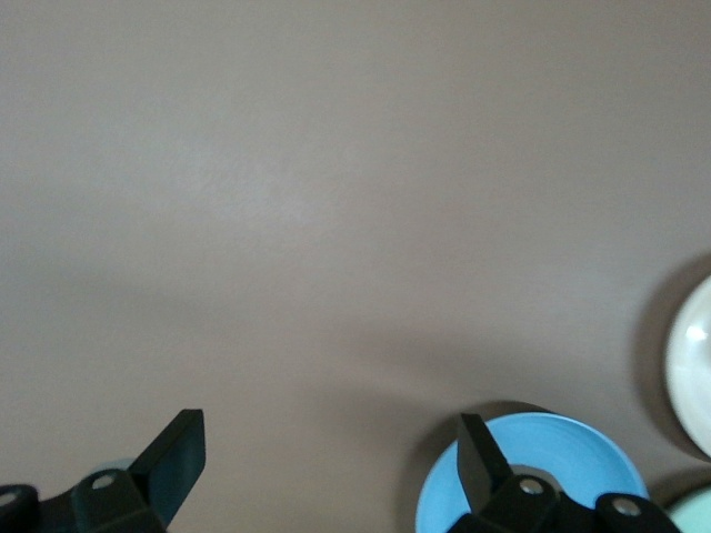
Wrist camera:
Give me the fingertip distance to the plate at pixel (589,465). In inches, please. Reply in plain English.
12.6 inches.
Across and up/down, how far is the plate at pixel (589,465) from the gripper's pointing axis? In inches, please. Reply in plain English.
It's 8.4 inches right and 5.0 inches down.
